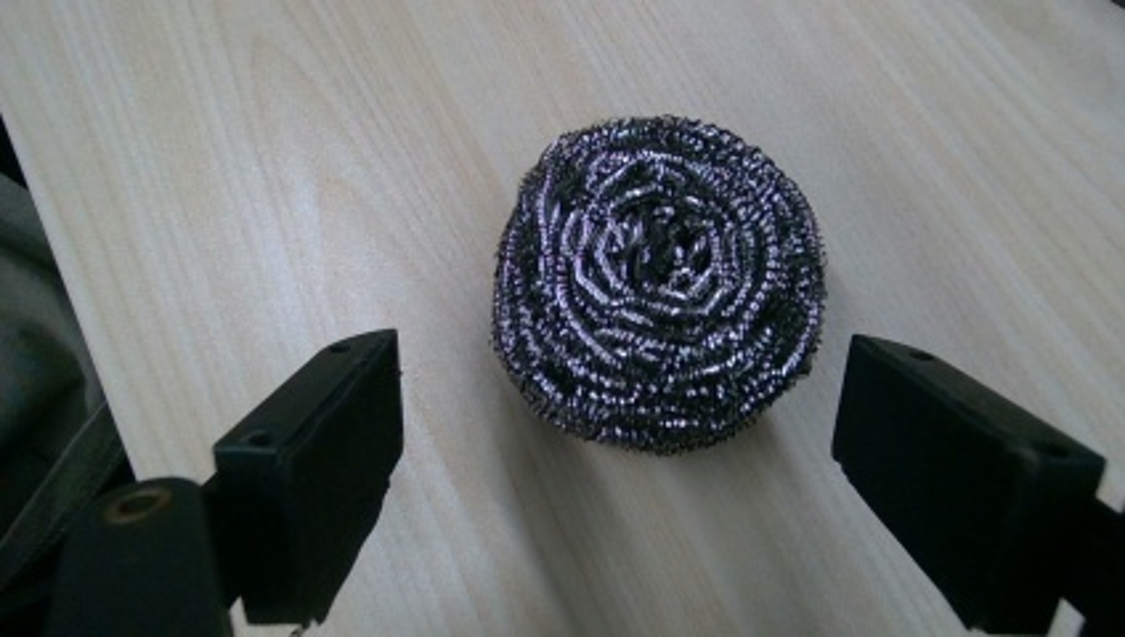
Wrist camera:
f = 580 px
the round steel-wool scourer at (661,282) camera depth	9 centimetres
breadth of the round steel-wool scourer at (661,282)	6 centimetres
